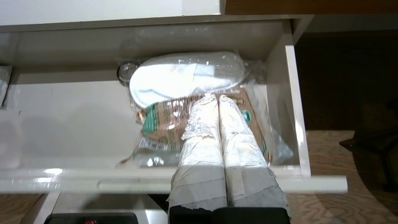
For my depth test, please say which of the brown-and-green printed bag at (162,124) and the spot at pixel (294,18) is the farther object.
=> The brown-and-green printed bag at (162,124).
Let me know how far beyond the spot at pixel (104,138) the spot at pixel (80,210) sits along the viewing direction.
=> About 0.081m.
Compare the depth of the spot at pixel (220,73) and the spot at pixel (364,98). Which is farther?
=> The spot at pixel (364,98).
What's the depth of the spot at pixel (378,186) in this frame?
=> About 0.840m.
